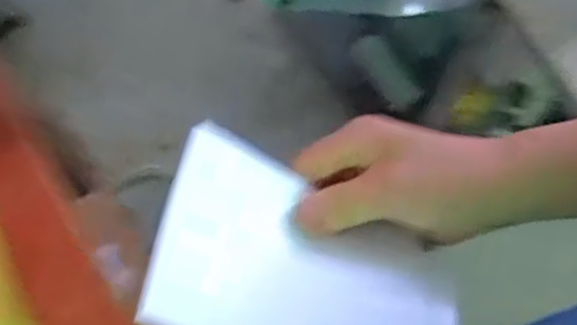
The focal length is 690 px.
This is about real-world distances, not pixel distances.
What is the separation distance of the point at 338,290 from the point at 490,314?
1.032 metres

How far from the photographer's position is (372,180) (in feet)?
1.246

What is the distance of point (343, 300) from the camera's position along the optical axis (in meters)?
0.356

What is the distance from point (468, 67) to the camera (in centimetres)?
101.8

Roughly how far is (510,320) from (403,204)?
3.378 ft

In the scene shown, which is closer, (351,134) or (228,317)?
(228,317)

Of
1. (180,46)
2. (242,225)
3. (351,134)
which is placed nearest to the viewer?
(242,225)

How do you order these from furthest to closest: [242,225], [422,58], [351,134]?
[422,58] > [351,134] > [242,225]

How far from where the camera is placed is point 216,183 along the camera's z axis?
35.2 centimetres

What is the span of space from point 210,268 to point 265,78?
1065 mm

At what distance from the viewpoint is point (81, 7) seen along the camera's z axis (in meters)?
1.274

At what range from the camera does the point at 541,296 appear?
1292 mm

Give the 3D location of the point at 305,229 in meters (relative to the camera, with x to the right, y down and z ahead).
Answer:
(0.009, 0.037, 0.376)

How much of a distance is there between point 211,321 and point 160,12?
1075 mm

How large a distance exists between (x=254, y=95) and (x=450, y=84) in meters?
0.463

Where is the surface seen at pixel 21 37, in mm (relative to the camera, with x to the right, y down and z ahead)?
(-485, -226, 1262)

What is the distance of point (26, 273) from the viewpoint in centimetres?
35.5

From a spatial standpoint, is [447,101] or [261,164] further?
[447,101]

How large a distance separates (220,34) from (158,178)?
0.304 meters

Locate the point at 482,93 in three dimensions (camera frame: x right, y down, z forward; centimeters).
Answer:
(27.7, -9.7, 99.6)

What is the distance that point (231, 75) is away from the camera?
137.2 centimetres

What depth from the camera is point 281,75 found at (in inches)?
53.89

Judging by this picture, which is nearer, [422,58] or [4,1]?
[422,58]
